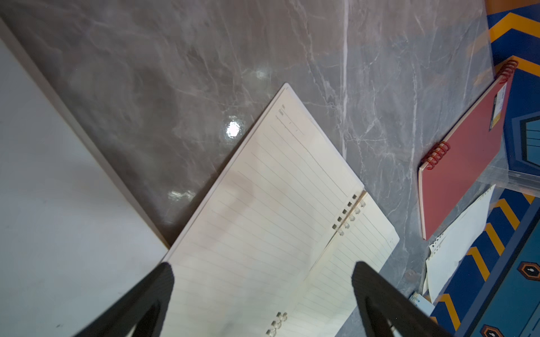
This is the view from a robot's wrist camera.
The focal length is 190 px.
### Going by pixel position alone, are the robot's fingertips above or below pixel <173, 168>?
below

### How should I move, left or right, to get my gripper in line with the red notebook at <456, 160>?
right

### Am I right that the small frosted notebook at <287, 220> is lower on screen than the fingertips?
no

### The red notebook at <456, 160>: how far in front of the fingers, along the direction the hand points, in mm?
around 226 mm

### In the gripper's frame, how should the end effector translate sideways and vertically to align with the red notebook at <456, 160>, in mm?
326 mm to the right, then 49 mm down

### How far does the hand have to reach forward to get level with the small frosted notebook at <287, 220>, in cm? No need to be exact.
around 8 cm

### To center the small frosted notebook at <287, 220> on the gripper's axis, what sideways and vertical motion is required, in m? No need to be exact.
0.02 m to the right, then 0.04 m down

